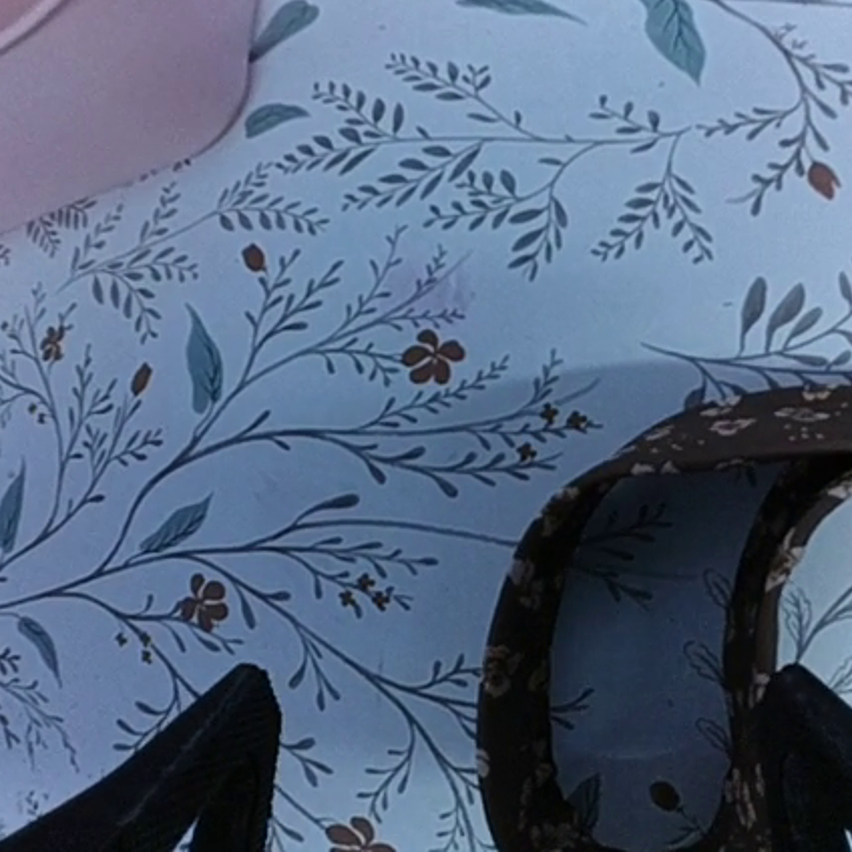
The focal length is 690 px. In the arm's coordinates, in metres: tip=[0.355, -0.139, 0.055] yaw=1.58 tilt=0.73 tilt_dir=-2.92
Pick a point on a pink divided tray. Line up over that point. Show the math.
Pink divided tray: at (95, 69)
Where the gripper would land: (556, 658)
Gap right in the image ≈ -0.110 m
Gap up in the image ≈ 0.136 m
Image right, in the arm's axes = (cos(yaw), sin(yaw)) = (cos(1.58), sin(1.58)) = (-0.009, 1.000)
Image up, in the arm's axes = (-sin(yaw), cos(yaw)) = (-1.000, -0.009)
Move = gap right × image right + gap up × image up = -0.110 × (-0.009, 1.000) + 0.136 × (-1.000, -0.009) = (-0.135, -0.111) m
New position = tip + move = (0.355, -0.139) + (-0.135, -0.111) = (0.220, -0.250) m
Distance to move = √((-0.135)² + (-0.111)²) = 0.175 m
Already lined up (within 0.02 m)? 0.175 ≥ 0.02, so no
